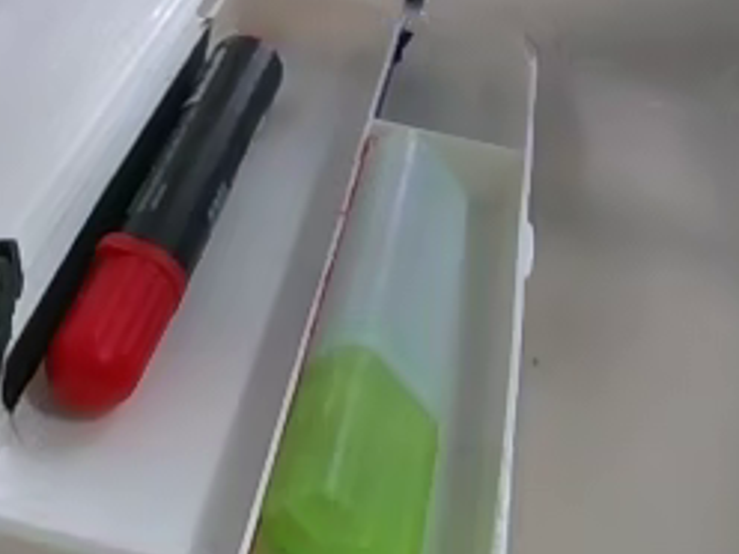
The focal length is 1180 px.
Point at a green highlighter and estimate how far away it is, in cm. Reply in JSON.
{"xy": [365, 418], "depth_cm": 18.7}
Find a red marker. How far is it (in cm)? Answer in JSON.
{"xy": [153, 242], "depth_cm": 21.8}
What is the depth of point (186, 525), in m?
0.176
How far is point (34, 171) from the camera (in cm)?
22.1
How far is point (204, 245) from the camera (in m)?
0.228
